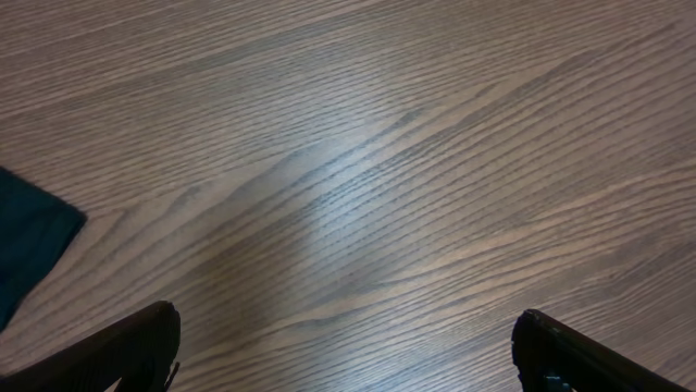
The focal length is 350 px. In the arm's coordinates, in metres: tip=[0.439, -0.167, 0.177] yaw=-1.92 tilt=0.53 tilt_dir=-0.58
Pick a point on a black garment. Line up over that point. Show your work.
Black garment: at (41, 222)
Where the gripper would land: (317, 254)
Gap right in the image ≈ -0.196 m
Gap up in the image ≈ 0.023 m
Image right, in the arm's axes = (cos(yaw), sin(yaw)) = (cos(-1.92), sin(-1.92)) = (-0.342, -0.940)
Image up, in the arm's axes = (-sin(yaw), cos(yaw)) = (0.940, -0.342)
Move = gap right * image right + gap up * image up = -0.196 * (-0.342, -0.940) + 0.023 * (0.940, -0.342) = (0.089, 0.176) m
Target = tip + move = (0.439, -0.167) + (0.089, 0.176) = (0.528, 0.009) m
Distance to move = sqrt(0.089^2 + 0.176^2) = 0.197 m
Lined up before moving (within 0.02 m)? 0.197 >= 0.02, so no
